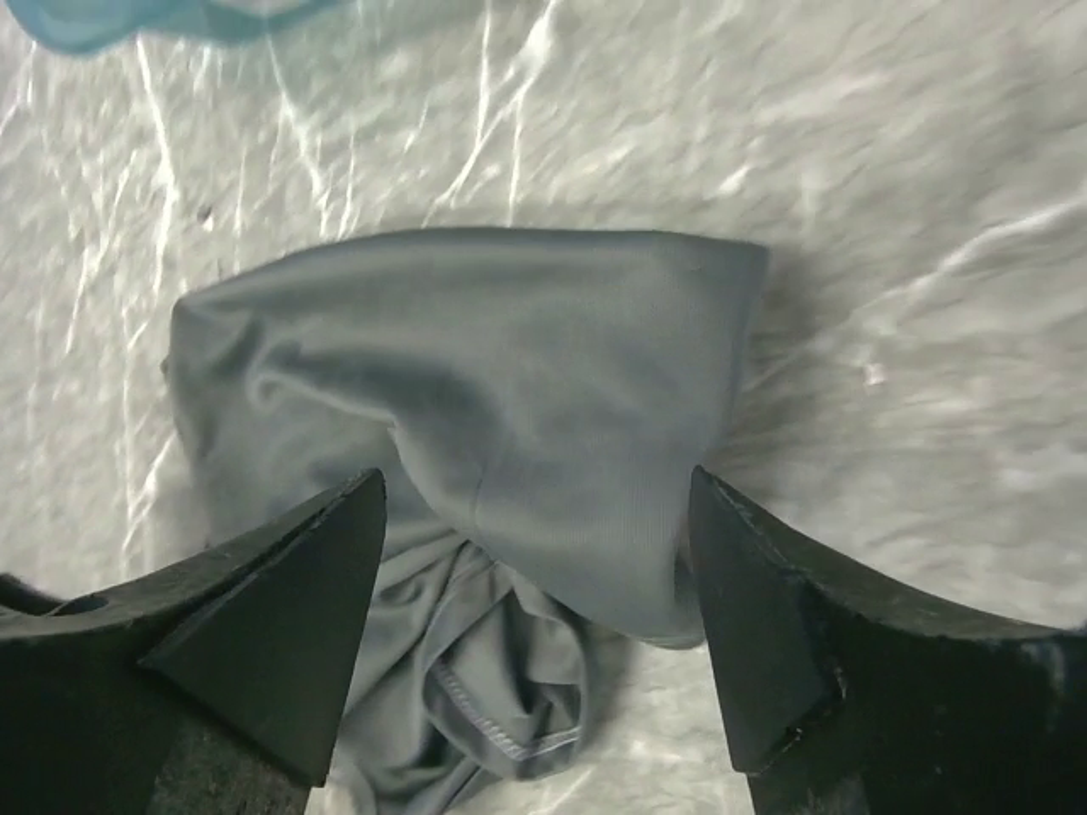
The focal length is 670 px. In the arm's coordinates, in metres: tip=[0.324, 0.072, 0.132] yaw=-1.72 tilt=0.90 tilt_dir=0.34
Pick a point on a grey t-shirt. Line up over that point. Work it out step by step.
Grey t-shirt: at (512, 391)
Going straight down, the gripper lands at: (690, 430)
Error right in the picture ≈ -0.074 m
Error up in the picture ≈ 0.011 m
Picture right, in the arm's axes = (cos(yaw), sin(yaw)) = (cos(-1.72), sin(-1.72)) = (-0.149, -0.989)
Picture up, in the arm's axes = (-sin(yaw), cos(yaw)) = (0.989, -0.149)
Move = error right × picture right + error up × picture up = -0.074 × (-0.149, -0.989) + 0.011 × (0.989, -0.149) = (0.022, 0.072) m
Goal = tip + move = (0.324, 0.072) + (0.022, 0.072) = (0.346, 0.144) m
Distance to move = √(0.022² + 0.072²) = 0.075 m
Lined up before moving (within 0.02 m)? 0.075 ≥ 0.02, so no
